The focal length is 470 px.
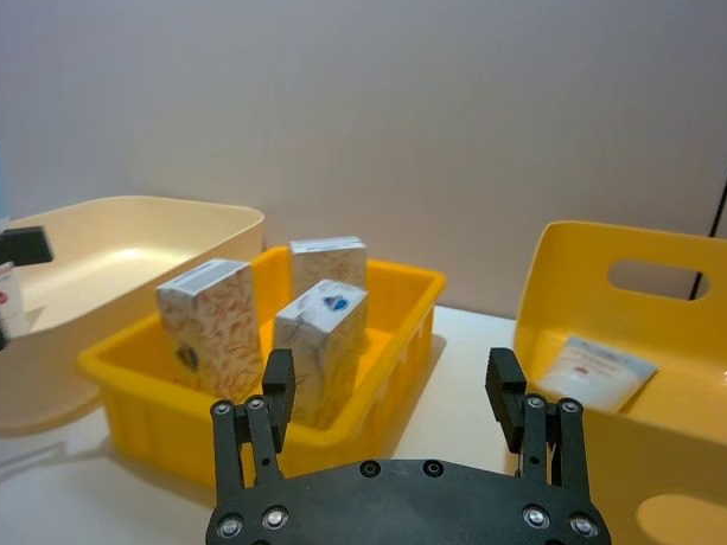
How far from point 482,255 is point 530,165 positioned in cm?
10.3

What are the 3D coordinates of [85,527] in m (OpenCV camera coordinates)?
(-0.154, 0.142, 0.257)

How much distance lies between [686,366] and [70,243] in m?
0.675

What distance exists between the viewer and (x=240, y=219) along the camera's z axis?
0.576 m

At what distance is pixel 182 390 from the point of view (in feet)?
0.832

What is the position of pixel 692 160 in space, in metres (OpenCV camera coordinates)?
(0.279, -0.095, 0.391)

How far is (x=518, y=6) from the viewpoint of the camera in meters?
0.397

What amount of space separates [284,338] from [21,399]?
19.0 cm

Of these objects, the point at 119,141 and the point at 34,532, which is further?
the point at 119,141

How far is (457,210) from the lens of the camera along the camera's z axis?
48.2 cm

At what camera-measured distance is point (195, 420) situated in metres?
0.240

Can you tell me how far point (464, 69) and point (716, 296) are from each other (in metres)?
0.299

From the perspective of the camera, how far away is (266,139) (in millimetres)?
534

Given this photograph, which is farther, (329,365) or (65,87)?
(65,87)

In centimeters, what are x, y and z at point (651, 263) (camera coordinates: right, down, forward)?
(26.9, -0.8, 43.1)

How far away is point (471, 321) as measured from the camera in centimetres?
49.2

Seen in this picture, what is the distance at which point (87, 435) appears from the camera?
0.320m

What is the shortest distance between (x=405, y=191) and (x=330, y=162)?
9.0 cm

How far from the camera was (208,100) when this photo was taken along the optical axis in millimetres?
544

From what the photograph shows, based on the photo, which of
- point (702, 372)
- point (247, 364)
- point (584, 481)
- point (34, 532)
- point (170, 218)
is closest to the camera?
point (584, 481)

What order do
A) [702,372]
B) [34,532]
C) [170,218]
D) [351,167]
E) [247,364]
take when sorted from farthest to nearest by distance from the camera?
[170,218]
[351,167]
[702,372]
[247,364]
[34,532]

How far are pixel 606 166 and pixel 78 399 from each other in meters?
0.471

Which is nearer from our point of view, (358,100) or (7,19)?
(358,100)
